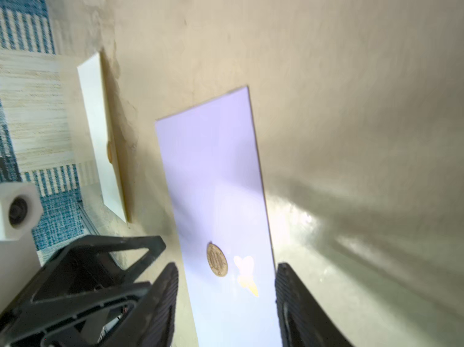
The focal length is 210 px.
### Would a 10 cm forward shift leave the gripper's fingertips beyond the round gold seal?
Yep

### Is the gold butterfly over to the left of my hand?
Nope

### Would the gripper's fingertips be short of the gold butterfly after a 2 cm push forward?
Yep

